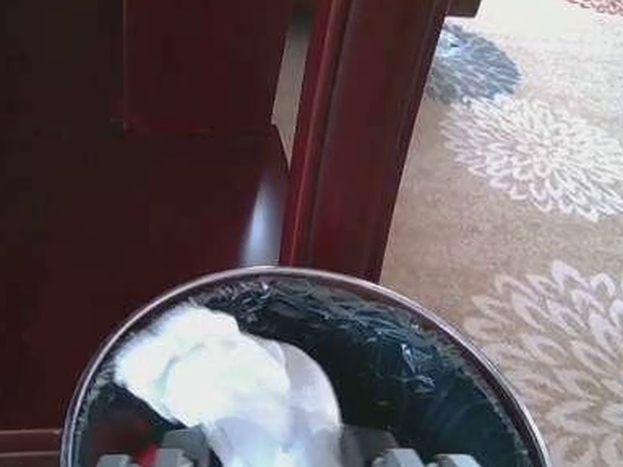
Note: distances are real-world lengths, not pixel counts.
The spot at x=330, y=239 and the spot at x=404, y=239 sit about 40 cm from each other.
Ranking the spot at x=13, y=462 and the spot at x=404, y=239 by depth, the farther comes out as the spot at x=404, y=239.
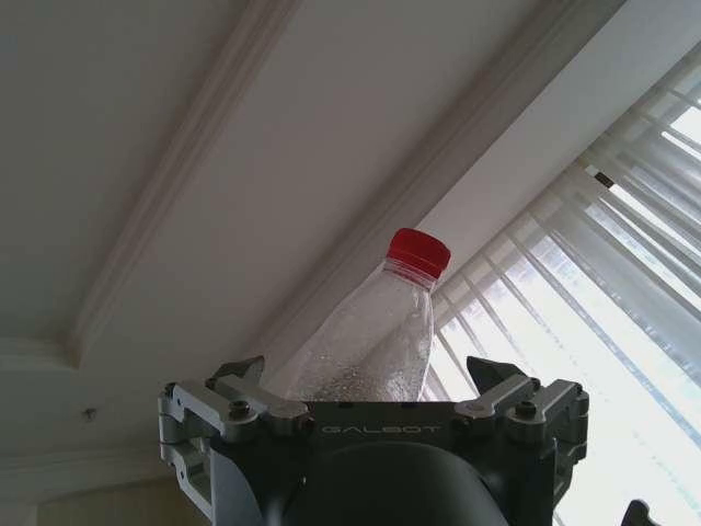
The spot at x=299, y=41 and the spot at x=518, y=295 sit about 188 cm from each other.
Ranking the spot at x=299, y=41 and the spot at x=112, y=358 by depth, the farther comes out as the spot at x=112, y=358.
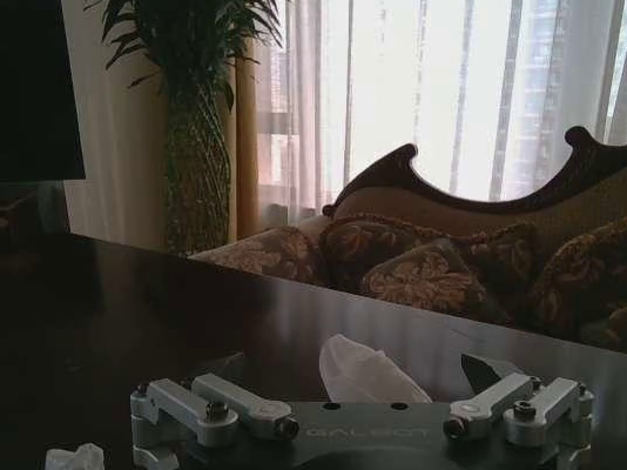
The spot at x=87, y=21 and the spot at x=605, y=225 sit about 247 cm from each other.
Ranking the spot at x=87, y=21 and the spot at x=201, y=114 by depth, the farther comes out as the spot at x=87, y=21.
